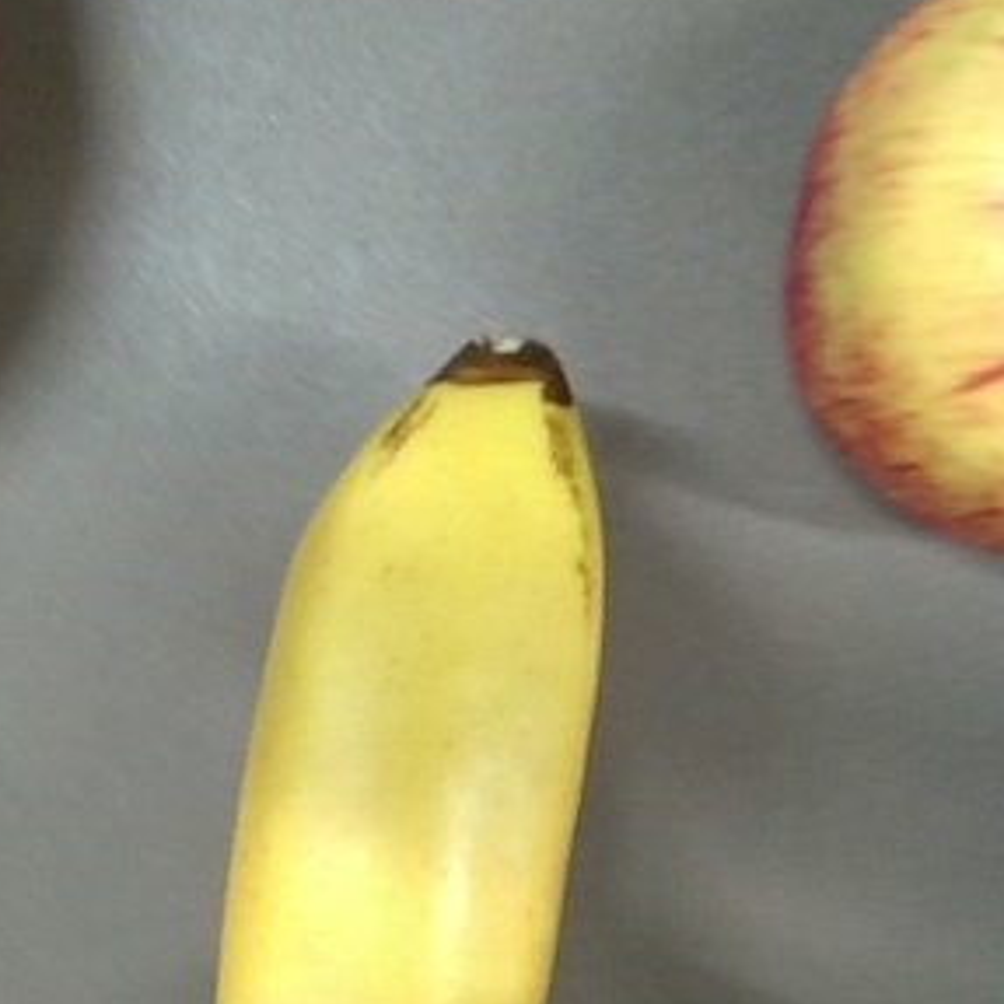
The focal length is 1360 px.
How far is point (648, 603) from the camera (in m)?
0.193
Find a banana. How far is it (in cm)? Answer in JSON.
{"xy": [435, 652], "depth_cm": 13.4}
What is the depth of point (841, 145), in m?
0.144
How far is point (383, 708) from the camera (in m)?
0.135
